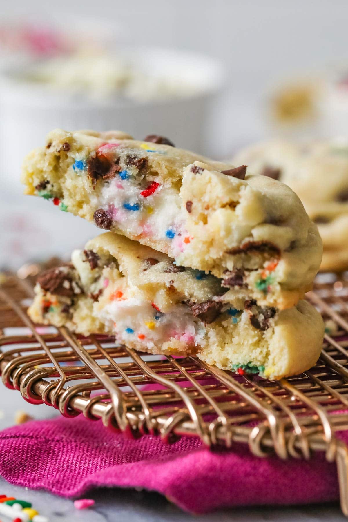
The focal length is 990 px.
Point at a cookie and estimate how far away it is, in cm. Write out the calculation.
Location: (185, 209)
Endpoints: (35, 151), (319, 266)
Apparent span = √((319 − 35)² + (266 − 151)²) = 306 px
Physical span ≈ 8.4 cm
Distance = focal length × physical span / apparent span = 990 × 8.4 / 306 = 27.2 cm
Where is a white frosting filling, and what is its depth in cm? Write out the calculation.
Location: (150, 323)
Endpoints: (95, 313), (204, 332)
Apparent span = √((204 − 95)² + (332 − 313)²) = 111 px
Physical span ≈ 3.2 cm
Distance = focal length × physical span / apparent span = 990 × 3.2 / 111 = 28.5 cm
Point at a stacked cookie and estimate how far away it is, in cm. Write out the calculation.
Location: (179, 253)
Endpoints: (25, 169), (321, 330)
Apparent span = √((321 − 25)² + (330 − 169)²) = 337 px
Physical span ≈ 9.4 cm
Distance = focal length × physical span / apparent span = 990 × 9.4 / 337 = 27.6 cm
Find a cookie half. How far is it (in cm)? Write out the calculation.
Location: (172, 309)
Endpoints: (39, 276), (319, 349)
Apparent span = √((319 − 39)² + (349 − 276)²) = 289 px
Physical span ≈ 8.2 cm
Distance = focal length × physical span / apparent span = 990 × 8.2 / 289 = 28.1 cm
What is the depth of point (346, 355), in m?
0.28
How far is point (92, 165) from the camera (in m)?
0.28
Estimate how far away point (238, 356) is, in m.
0.27
